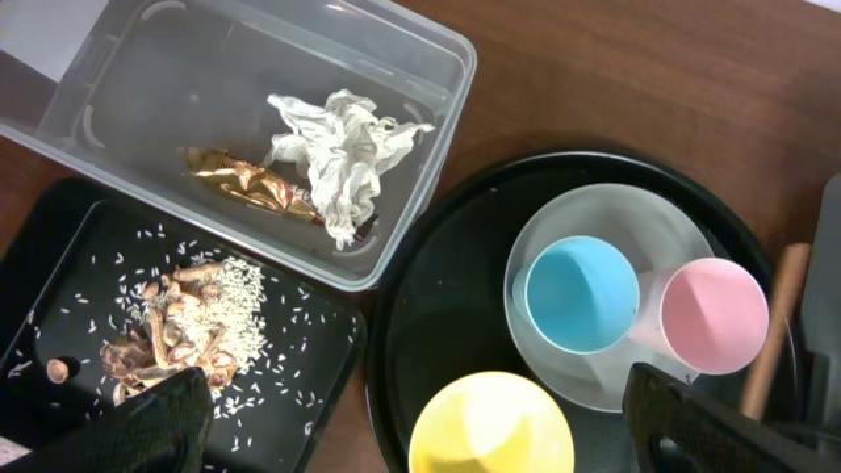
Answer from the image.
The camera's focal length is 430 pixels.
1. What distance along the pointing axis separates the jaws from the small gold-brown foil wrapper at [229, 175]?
25.6 centimeters
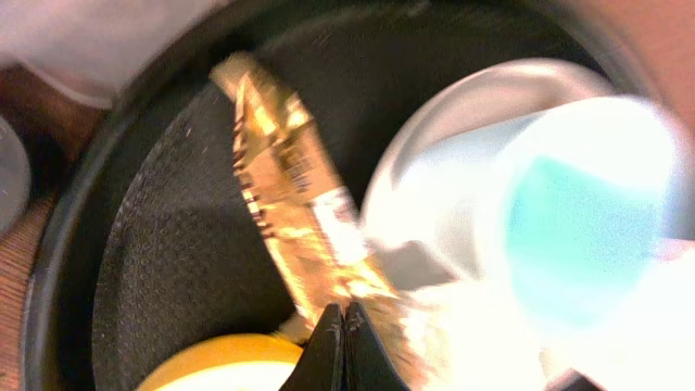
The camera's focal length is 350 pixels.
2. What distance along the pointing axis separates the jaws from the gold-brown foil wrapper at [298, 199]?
5.7 centimeters
